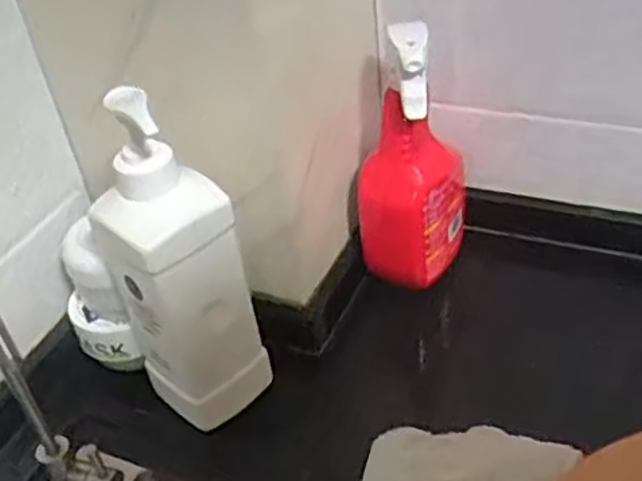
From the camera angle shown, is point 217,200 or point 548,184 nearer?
point 217,200

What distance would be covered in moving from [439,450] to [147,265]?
24.7 centimetres

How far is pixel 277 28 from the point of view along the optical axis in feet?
2.075

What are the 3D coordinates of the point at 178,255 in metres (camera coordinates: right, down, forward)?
(-0.096, 0.010, 0.533)

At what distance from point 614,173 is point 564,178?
4.5 centimetres

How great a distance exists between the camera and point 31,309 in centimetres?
69.0

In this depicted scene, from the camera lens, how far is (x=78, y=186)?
694 mm

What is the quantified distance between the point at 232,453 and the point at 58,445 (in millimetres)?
132

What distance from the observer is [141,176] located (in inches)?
20.38

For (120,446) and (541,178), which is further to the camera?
(541,178)

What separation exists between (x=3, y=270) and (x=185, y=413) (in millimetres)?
194

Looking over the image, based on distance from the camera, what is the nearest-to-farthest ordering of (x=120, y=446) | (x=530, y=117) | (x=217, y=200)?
(x=217, y=200), (x=120, y=446), (x=530, y=117)

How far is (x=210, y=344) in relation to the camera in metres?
0.598

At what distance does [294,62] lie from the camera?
0.648 meters

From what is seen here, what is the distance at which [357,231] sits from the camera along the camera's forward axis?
2.395ft

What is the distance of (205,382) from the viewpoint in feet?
2.005

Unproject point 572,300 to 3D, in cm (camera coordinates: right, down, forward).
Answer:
(25.0, 5.9, 76.4)

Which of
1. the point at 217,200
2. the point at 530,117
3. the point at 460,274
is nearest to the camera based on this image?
the point at 217,200

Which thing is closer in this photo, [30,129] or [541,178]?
[30,129]

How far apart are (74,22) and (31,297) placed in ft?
0.779

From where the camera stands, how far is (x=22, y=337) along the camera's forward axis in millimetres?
693

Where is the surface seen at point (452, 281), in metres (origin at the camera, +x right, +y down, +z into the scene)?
(0.136, 0.042, 0.797)

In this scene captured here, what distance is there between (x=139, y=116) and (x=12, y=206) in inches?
8.49
